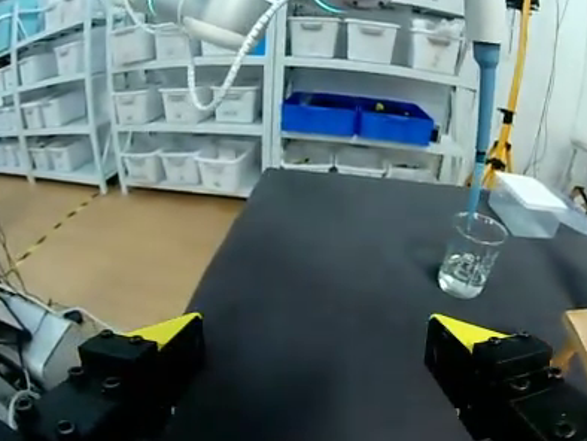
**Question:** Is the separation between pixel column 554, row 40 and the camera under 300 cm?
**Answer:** Yes.

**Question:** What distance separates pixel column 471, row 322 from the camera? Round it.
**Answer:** ~28 cm.

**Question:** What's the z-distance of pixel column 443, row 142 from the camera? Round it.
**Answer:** ~171 cm.

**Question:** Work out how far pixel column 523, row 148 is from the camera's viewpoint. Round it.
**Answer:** ~192 cm.

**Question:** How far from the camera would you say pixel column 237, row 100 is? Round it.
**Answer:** ~176 cm.

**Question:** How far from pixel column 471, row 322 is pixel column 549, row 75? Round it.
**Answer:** ~247 cm.

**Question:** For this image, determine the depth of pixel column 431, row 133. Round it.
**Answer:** ~156 cm.

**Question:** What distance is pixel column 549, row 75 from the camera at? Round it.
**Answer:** ~159 cm.

